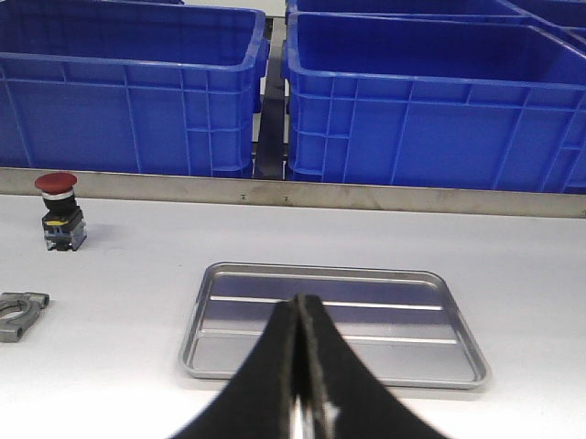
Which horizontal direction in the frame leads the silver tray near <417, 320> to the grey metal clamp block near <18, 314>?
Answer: left
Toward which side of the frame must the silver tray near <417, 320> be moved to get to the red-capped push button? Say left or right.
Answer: left
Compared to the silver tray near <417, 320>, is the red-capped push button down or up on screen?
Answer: up
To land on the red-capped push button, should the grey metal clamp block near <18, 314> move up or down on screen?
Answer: up
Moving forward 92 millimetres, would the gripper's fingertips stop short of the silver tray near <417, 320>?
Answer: yes
